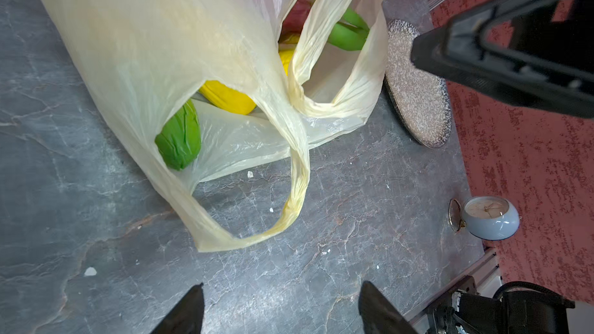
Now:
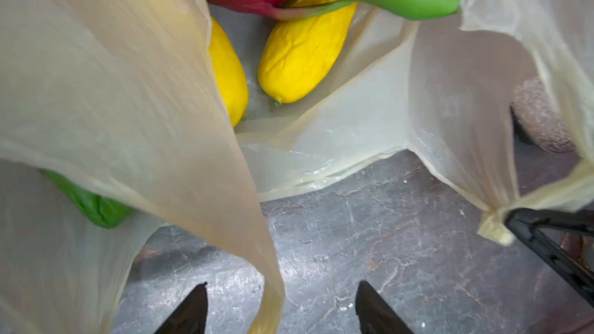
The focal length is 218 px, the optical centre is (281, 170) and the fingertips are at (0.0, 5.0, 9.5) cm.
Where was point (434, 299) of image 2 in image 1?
[381, 247]
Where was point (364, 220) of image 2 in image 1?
[330, 188]
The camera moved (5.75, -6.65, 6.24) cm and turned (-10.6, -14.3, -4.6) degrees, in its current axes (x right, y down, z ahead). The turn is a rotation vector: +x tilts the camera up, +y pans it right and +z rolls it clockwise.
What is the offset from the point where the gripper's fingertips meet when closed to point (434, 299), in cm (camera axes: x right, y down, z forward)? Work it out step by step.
Match in image 1: (381, 247)
Lens distortion: small
Corrected for the turn = (381, 247) rotated by (10.6, 14.3, 4.6) degrees = (443, 223)
Shift in y = 223 - 299 = -76 px
Pixels from centre = 223 - 170 = 53 px
Depth = (focal length × move down - pixels from centre × move ahead) / shift = (218 × (-6.65) - 53 × 6.24) / (-76) = (-1449.7 - 330.72) / (-76) = -1780.42 / (-76) = 23.4 cm
Right of the camera ≈ 16.5 cm
Down from the camera ≈ 13.0 cm
Offset = (right, down, depth) - fingertips = (16.5, 13.0, 23.4) - (0.0, 5.0, 9.5) = (16.5, 8.0, 13.9) cm
If I closed now, would that point be between the fingertips? no
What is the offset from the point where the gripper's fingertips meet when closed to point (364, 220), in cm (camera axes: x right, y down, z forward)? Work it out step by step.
Match in image 1: (330, 188)
Lens distortion: small
Corrected for the turn = (330, 188) rotated by (10.6, 14.3, 4.6) degrees = (392, 154)
Shift in y = 154 - 220 = -66 px
Pixels from centre = 154 - 170 = -16 px
Depth = (focal length × move down - pixels from centre × move ahead) / shift = (218 × (-6.65) - (-16) × 6.24) / (-66) = (-1449.7 - (-99.84)) / (-66) = -1349.86 / (-66) = 20.5 cm
Right of the camera ≈ 7.8 cm
Down from the camera ≈ 4.5 cm
Offset = (right, down, depth) - fingertips = (7.8, 4.5, 20.5) - (0.0, 5.0, 9.5) = (7.8, -0.5, 11.0) cm
If I closed now, would that point be between the fingertips? no
